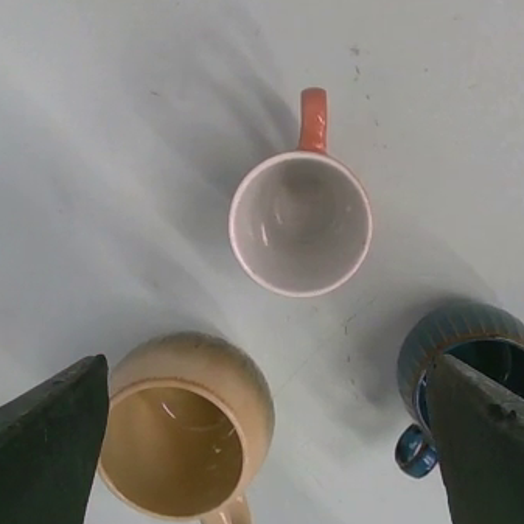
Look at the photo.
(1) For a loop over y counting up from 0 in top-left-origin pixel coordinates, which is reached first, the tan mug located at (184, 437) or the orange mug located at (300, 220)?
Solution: the orange mug
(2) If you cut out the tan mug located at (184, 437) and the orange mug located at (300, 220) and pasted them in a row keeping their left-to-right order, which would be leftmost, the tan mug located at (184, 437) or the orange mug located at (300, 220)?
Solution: the tan mug
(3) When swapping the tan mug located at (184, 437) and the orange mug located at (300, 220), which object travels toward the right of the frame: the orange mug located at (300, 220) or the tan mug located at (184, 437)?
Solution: the tan mug
